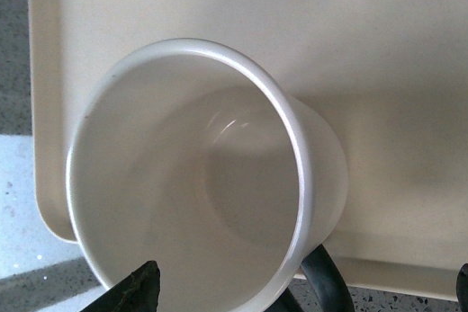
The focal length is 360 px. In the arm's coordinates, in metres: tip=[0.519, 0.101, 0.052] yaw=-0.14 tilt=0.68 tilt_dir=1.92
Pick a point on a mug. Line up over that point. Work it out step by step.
Mug: at (203, 173)
Where the gripper would land: (352, 250)
Offset right in the picture ≈ -0.080 m
Offset up in the picture ≈ 0.039 m
Picture right, in the arm's axes = (cos(yaw), sin(yaw)) = (cos(-0.14), sin(-0.14)) = (0.990, -0.140)
Picture up, in the arm's axes = (-sin(yaw), cos(yaw)) = (0.140, 0.990)
Move = offset right × picture right + offset up × picture up = -0.080 × (0.990, -0.140) + 0.039 × (0.140, 0.990) = (-0.074, 0.050) m
Target = tip + move = (0.519, 0.101) + (-0.074, 0.050) = (0.445, 0.151) m
Distance to move = √((-0.074)² + 0.050²) = 0.089 m
Already lined up (within 0.02 m)? 0.089 ≥ 0.02, so no
